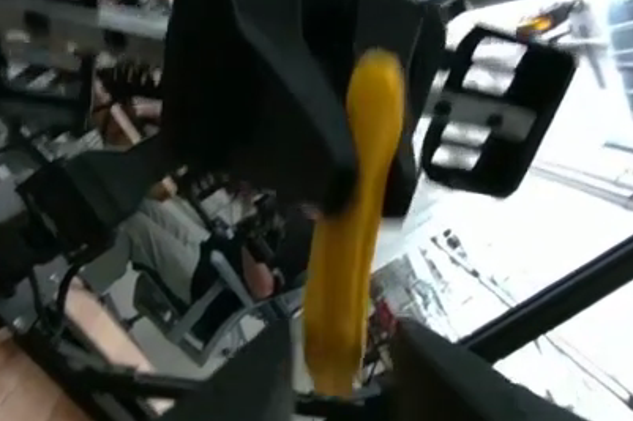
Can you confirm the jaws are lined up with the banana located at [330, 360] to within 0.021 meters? yes
